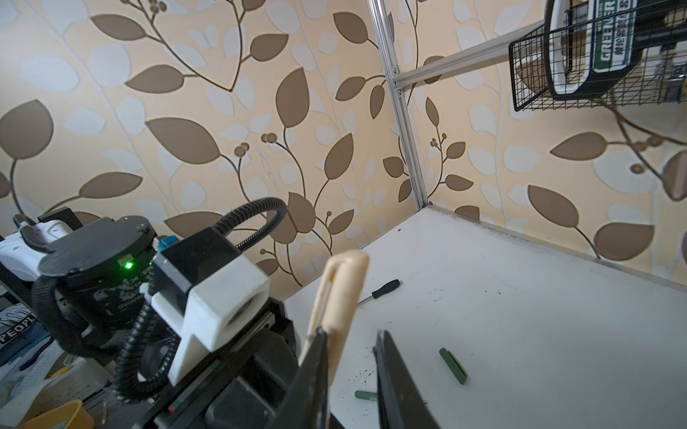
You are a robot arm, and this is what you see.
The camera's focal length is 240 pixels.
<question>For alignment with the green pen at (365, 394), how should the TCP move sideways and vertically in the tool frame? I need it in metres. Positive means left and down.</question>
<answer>(-0.025, +0.364)</answer>
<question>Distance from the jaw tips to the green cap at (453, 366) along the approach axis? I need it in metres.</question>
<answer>0.182</answer>
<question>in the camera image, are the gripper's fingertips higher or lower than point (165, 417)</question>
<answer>higher</answer>
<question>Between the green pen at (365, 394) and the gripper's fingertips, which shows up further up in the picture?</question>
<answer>the gripper's fingertips</answer>
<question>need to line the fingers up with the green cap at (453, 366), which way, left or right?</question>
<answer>right</answer>
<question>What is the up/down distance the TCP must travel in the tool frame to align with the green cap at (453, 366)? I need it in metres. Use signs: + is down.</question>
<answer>+0.311</answer>
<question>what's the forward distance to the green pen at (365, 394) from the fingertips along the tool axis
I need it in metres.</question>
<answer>0.170</answer>
